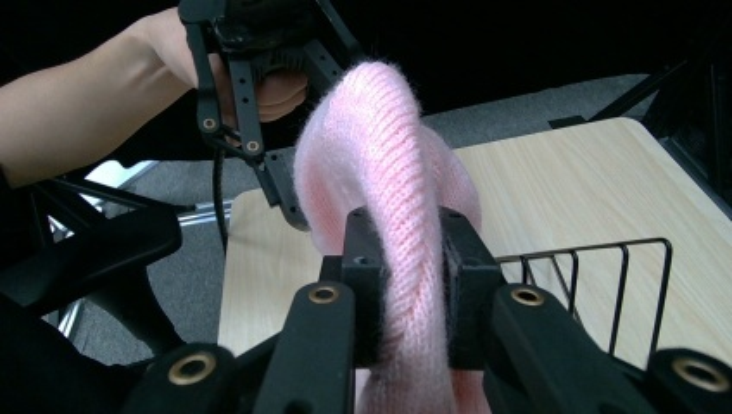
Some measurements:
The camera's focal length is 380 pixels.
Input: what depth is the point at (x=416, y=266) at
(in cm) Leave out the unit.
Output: 7.8
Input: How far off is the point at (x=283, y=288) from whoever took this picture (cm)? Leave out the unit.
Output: 45.0
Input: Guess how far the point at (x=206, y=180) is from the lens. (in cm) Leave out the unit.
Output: 145.4
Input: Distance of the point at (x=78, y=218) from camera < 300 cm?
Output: yes
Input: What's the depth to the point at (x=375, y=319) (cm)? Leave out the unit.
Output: 8.0
